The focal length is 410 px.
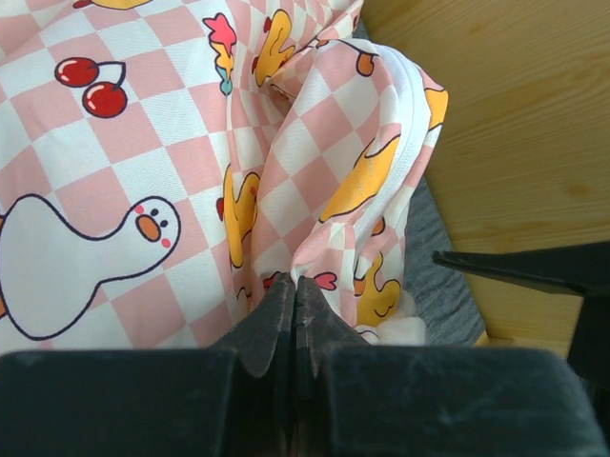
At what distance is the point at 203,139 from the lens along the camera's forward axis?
13.6 centimetres

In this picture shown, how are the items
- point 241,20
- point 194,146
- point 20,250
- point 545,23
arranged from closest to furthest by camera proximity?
point 20,250
point 194,146
point 241,20
point 545,23

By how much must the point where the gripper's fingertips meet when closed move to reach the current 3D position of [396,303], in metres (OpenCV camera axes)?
(0.043, 0.013, 0.026)

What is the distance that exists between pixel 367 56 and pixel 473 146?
0.606 ft

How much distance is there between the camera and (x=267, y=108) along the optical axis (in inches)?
6.71

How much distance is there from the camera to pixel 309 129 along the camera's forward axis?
146mm

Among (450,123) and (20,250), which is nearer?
(20,250)

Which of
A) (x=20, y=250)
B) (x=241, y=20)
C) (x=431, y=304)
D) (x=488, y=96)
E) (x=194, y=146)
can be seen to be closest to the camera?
(x=20, y=250)

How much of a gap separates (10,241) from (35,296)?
0.02 metres

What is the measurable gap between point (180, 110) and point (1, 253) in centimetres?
6.6

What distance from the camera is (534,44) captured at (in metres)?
0.25

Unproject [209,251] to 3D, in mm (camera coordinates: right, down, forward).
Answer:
(-32, 8, 136)

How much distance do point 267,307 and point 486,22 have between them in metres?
0.25

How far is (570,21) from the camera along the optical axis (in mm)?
229

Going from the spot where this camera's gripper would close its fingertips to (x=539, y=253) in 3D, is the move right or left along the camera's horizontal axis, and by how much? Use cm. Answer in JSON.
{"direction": "right", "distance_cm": 10.8}

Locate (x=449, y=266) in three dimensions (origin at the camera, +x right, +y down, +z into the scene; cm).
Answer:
(7.7, 2.0, 22.0)

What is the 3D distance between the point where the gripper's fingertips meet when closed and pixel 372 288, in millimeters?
35

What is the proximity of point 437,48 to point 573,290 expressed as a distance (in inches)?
7.67

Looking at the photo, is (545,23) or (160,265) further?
(545,23)

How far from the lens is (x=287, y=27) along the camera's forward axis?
0.621 feet

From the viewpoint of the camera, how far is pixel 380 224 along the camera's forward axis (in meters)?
0.16

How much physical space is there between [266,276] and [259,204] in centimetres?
2.6

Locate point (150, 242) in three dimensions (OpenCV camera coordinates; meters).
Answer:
(-0.047, 0.004, 0.125)

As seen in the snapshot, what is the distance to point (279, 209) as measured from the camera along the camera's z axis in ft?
0.47

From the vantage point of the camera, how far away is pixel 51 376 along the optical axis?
0.03 metres

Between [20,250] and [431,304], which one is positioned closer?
[20,250]

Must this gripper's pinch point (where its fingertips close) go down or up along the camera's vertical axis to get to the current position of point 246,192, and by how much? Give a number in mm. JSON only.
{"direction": "up", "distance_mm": 32}
